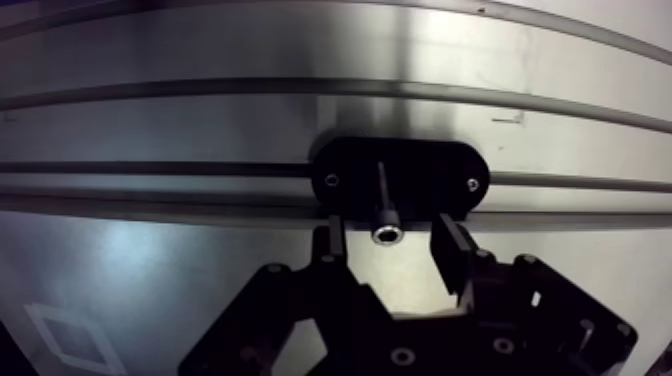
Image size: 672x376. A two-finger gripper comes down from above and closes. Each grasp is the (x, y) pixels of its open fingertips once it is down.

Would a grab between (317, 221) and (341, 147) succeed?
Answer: No

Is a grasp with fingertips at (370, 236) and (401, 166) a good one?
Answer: Yes

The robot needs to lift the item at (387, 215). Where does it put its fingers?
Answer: [[345, 197], [409, 205]]

